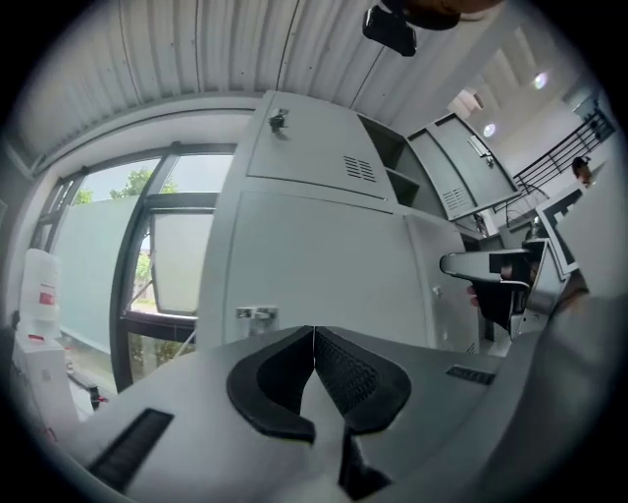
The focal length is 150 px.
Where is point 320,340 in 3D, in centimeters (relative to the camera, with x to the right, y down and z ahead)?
(0.3, 6.1, 9.5)

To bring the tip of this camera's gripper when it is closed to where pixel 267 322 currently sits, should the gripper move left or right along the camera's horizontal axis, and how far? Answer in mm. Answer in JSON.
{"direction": "left", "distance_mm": 58}

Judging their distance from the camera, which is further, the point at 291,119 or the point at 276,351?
the point at 291,119

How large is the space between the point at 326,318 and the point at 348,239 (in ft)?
0.342

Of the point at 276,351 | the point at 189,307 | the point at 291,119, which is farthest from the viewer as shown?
the point at 189,307

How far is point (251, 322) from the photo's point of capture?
137 mm

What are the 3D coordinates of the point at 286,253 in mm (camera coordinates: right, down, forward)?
(-34, 1, 171)

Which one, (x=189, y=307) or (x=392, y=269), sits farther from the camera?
(x=189, y=307)

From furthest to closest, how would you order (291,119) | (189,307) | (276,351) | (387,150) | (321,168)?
(189,307) → (387,150) → (291,119) → (321,168) → (276,351)

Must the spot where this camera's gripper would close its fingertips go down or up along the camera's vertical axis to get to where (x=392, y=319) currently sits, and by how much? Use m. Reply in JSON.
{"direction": "down", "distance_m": 0.036}

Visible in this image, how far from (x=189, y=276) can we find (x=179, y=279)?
97 millimetres

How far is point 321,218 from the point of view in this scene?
7.65 inches

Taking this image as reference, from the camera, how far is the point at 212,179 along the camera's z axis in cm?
102.7

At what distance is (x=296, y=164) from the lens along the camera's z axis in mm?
210

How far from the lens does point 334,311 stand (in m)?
0.163

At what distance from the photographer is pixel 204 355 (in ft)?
0.178

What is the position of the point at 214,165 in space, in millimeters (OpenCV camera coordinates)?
(-905, -783, 1064)

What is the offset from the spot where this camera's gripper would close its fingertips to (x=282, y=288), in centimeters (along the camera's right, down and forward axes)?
(-4.5, -1.5, 4.8)

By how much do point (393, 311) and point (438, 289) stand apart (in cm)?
10.9

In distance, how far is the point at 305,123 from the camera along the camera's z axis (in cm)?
26.5

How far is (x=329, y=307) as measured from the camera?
0.163 meters

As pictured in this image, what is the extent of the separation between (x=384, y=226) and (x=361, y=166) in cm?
12.9

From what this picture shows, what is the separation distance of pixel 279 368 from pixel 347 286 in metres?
0.126

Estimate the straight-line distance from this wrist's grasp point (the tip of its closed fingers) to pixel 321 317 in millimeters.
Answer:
51

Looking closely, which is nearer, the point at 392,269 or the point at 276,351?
the point at 276,351

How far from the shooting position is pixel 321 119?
28.9 centimetres

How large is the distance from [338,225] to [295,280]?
0.092 meters
